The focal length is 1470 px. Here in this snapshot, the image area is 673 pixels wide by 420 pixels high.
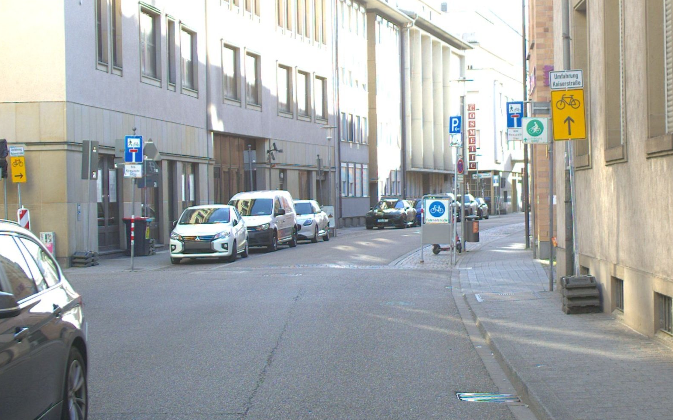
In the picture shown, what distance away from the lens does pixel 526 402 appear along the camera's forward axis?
38.2ft

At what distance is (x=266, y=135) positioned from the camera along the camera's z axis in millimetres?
55973

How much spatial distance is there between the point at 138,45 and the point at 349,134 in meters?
30.0

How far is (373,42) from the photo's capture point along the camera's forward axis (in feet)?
247

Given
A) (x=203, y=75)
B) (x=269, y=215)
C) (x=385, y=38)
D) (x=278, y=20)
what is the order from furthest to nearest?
(x=385, y=38), (x=278, y=20), (x=203, y=75), (x=269, y=215)

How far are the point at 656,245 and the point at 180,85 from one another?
1231 inches

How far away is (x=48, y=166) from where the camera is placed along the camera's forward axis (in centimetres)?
3537

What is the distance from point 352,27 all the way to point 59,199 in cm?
3705

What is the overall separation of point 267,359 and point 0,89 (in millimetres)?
22732

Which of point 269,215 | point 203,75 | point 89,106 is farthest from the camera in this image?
point 203,75

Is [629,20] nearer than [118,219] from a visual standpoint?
Yes

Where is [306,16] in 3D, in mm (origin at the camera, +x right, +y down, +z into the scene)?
(-1270, -8192, 62683)

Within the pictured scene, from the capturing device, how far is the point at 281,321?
18615mm

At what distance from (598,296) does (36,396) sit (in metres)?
11.2

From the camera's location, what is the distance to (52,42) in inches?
1393

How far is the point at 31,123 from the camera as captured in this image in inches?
1396

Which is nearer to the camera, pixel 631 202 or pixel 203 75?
pixel 631 202

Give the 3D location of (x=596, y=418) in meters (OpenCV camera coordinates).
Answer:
(1.76, 1.40, 9.91)

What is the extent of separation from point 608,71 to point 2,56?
816 inches

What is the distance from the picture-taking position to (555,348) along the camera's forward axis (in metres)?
14.6

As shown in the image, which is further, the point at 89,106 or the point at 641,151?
the point at 89,106

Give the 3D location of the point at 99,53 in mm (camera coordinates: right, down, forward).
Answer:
(-5947, -3903, 36854)

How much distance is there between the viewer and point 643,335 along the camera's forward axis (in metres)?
15.6
